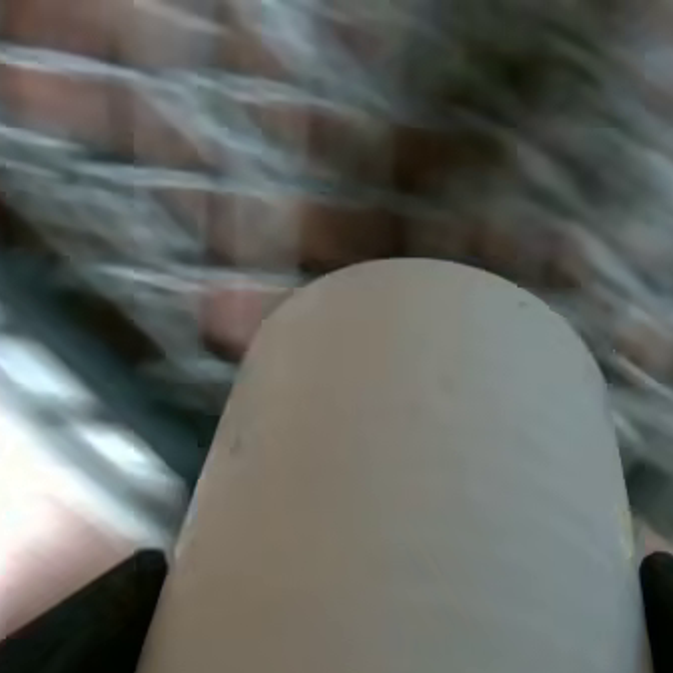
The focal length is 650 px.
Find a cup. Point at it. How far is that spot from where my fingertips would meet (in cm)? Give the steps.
Where the fingertips would meet: at (387, 590), depth ≈ 9.5 cm
Cup: at (410, 498), depth ≈ 7.5 cm
Ahead = object depth − fingertip depth = 7.5 − 9.5 = -2.0 cm
Right of the fingertips ≈ 0.3 cm
Down from the fingertips ≈ -1.8 cm
Distance = √(ahead² + right² + down²) = √((-2.0)² + 0.3² + (-1.8)²) = 2.7 cm
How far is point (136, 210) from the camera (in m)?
0.25
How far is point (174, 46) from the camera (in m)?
0.25
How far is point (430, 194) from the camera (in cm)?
29.1
